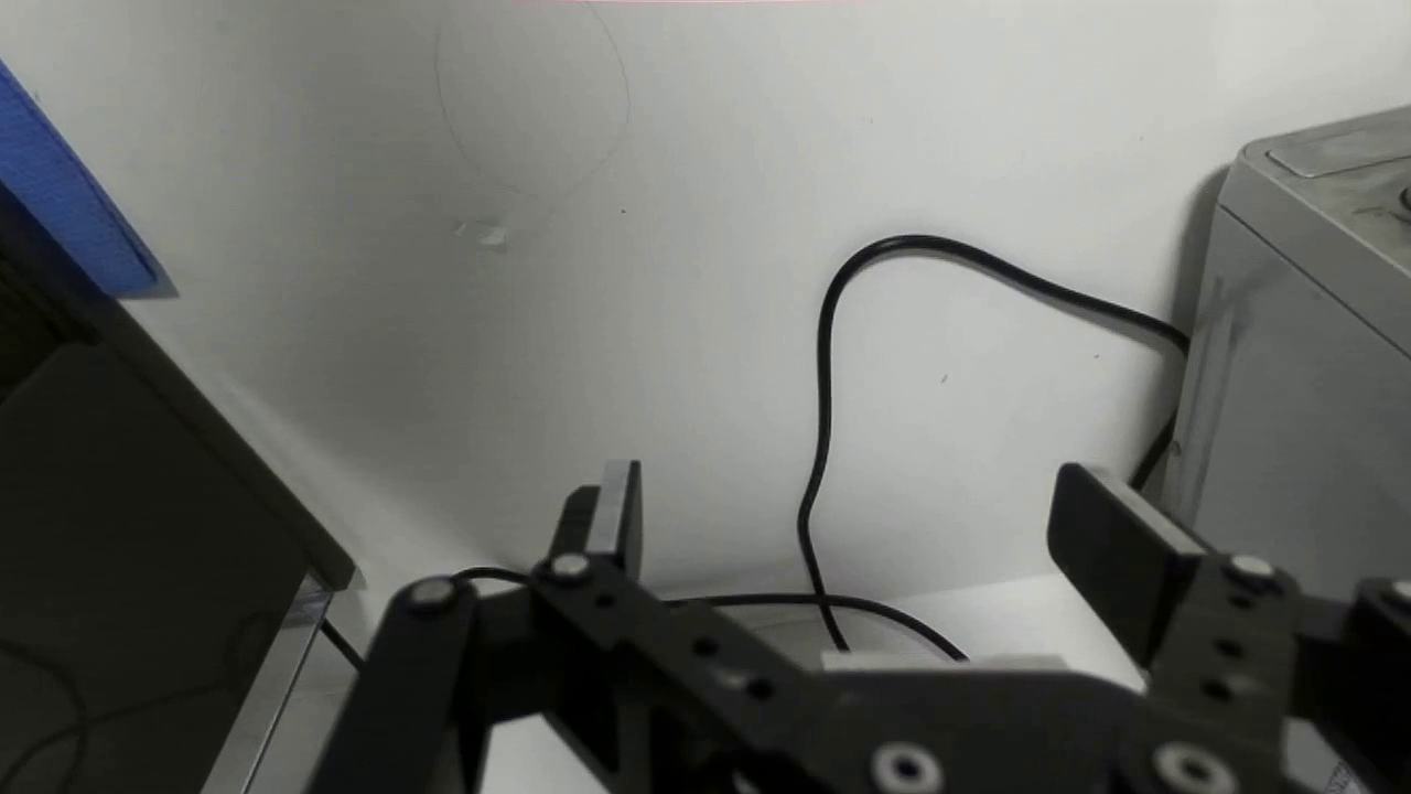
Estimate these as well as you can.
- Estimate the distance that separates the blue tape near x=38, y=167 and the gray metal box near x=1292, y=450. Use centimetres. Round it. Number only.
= 55
